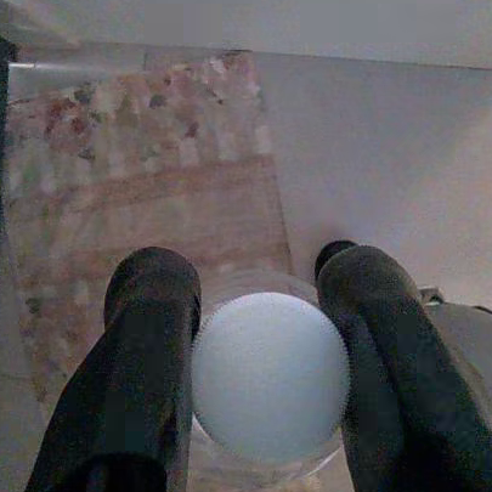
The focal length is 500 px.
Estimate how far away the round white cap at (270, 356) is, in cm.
8.2
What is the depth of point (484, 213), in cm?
59.6
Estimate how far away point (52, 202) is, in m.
0.669
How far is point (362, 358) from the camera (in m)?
0.076
